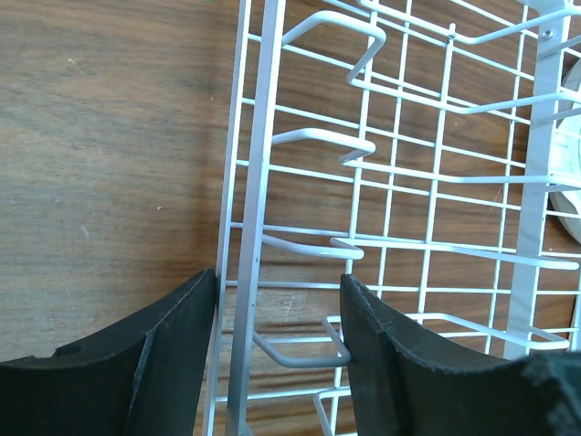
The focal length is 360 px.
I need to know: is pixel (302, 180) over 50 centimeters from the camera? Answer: No.
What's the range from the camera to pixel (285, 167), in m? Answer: 0.200
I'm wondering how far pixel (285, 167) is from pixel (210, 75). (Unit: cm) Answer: 6.2
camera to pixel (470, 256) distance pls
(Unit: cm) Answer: 25.7
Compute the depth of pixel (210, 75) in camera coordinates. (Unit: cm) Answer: 18.5
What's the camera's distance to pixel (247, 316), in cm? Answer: 12.1
